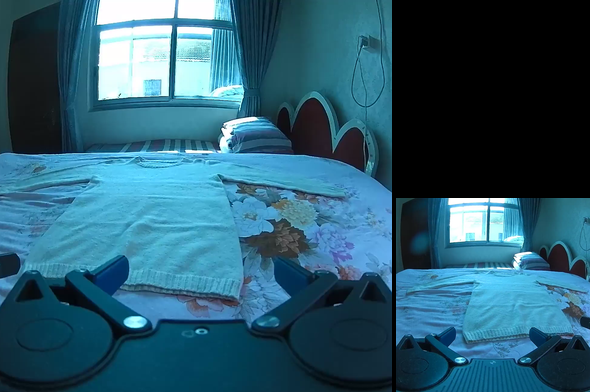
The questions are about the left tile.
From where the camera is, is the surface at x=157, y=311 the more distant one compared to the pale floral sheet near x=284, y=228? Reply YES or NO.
NO.

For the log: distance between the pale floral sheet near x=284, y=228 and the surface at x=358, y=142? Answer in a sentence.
In the real scene, the pale floral sheet near x=284, y=228 and the surface at x=358, y=142 are separated by 1.04m, point to point.

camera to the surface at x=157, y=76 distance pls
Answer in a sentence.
Measured from the camera, the surface at x=157, y=76 is 2.12m away.

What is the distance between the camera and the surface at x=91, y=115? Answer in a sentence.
The camera sees the surface at x=91, y=115 at a depth of 2.09m.

